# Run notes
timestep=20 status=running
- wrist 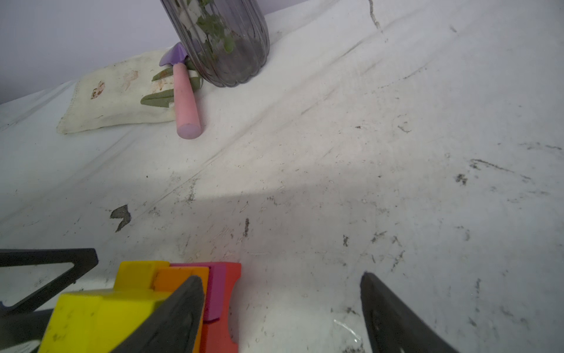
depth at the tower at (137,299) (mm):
89
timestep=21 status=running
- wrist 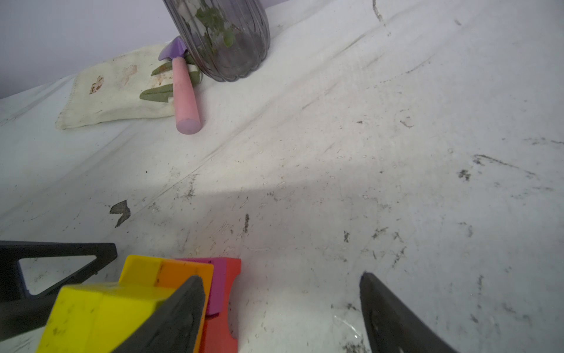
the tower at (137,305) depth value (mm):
81
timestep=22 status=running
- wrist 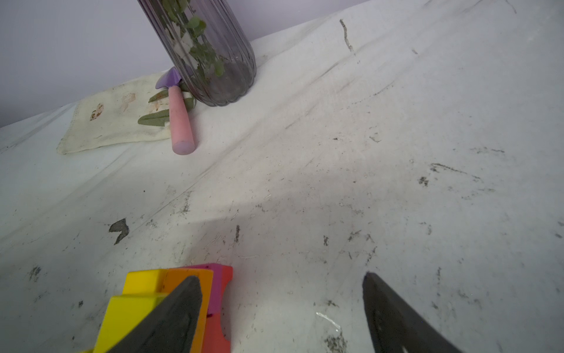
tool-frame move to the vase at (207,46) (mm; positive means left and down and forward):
74, -104, 189
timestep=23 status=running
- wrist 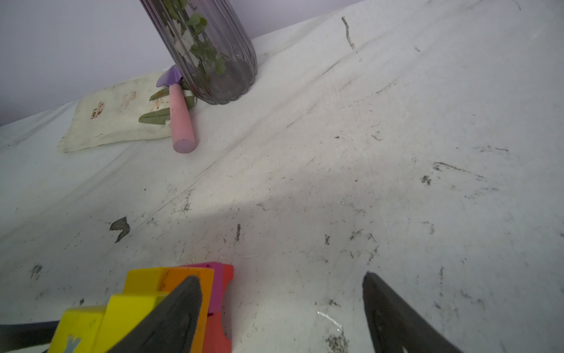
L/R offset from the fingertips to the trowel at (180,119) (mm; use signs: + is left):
122
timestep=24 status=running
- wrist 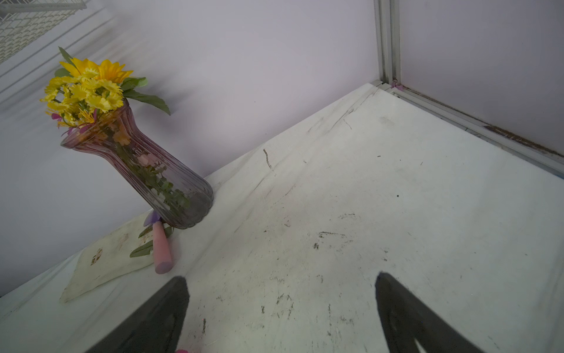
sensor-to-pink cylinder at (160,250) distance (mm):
343
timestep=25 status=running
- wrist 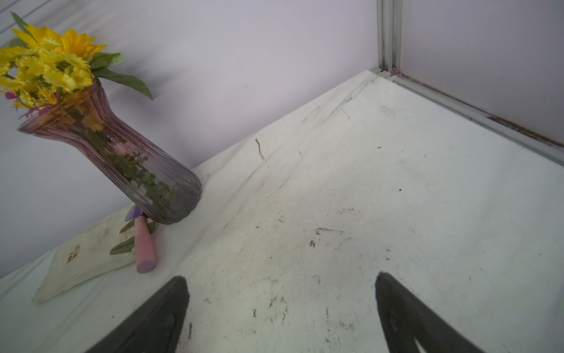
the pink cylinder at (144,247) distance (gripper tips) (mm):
313
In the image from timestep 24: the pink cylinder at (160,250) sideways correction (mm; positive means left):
201
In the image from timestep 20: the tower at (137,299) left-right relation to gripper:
left
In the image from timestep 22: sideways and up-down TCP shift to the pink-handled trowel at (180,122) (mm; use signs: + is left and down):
122, -25
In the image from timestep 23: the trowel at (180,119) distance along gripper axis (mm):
193
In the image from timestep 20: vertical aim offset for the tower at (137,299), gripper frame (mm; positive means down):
1
